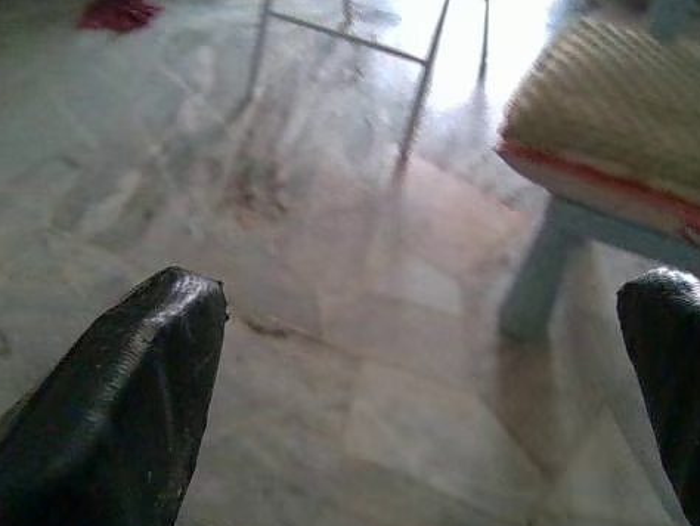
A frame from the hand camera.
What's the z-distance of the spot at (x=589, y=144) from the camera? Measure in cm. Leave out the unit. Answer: 62.9
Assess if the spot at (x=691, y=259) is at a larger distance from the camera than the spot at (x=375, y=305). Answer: No
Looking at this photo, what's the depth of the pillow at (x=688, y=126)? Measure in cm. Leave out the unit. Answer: 61.4
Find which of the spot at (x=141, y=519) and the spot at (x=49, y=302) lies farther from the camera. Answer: spot at (x=49, y=302)
